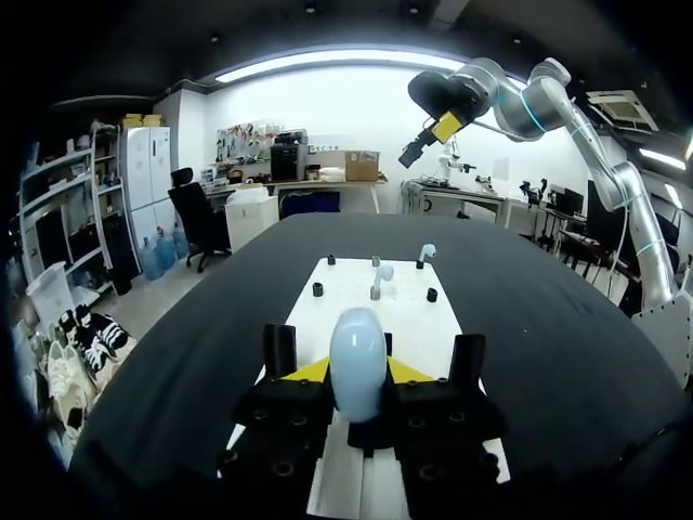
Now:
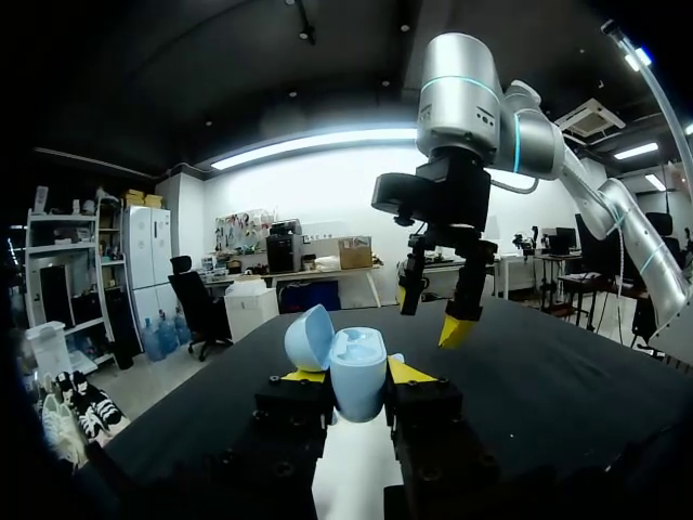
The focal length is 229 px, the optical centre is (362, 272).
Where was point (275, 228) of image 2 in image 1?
[280, 137]
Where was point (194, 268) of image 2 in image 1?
[195, 179]
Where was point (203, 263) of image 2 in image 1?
[202, 175]
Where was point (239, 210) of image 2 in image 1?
[243, 121]
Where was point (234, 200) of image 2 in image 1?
[238, 112]
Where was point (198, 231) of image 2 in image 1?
[199, 144]
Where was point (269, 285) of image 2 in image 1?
[270, 193]
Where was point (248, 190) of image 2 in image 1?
[254, 101]
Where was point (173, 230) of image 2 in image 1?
[173, 145]
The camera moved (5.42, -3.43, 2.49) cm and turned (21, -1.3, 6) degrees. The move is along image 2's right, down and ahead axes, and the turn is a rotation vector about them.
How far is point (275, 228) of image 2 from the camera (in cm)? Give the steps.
In image 1: (280, 137)
Lens distortion: too large to triangulate
Depth by eye ≈ 269.9 cm
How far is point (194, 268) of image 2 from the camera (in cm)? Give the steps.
In image 1: (195, 179)
Lens distortion: too large to triangulate
Depth by eye ≈ 291.7 cm
